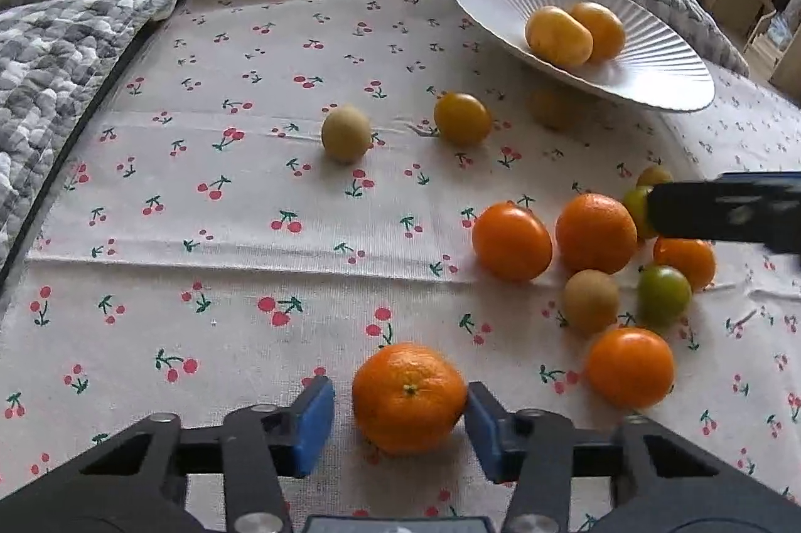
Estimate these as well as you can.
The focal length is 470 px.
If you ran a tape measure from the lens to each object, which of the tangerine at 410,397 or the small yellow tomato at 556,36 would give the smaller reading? the tangerine
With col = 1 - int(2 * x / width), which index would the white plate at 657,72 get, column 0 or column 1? column 0
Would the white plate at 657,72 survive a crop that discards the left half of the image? yes
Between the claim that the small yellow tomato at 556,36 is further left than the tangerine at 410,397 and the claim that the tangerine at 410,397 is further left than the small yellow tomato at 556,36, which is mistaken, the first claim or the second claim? the first claim
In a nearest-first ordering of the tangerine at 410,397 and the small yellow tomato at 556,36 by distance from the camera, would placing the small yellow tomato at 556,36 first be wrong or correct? wrong
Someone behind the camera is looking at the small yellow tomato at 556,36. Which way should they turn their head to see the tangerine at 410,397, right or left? left
